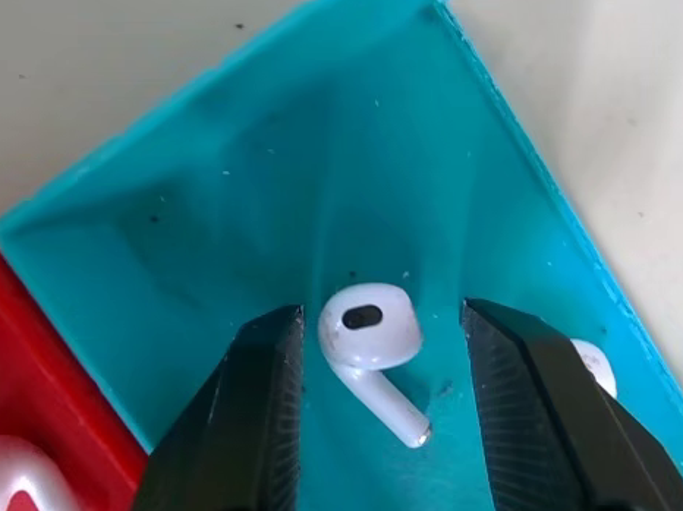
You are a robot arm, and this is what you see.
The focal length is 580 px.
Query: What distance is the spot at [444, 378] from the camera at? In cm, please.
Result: 11.7
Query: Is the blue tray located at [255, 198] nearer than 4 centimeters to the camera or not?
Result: No.
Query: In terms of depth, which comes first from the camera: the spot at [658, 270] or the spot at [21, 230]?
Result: spot at [21, 230]
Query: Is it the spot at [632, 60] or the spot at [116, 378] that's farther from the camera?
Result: spot at [632, 60]
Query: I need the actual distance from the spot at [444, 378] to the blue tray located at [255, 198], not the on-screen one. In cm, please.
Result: 5.2
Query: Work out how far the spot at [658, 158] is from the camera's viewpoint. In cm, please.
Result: 11.9
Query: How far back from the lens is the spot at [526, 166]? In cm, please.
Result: 11.7
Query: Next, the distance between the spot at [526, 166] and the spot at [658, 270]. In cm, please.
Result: 3.7
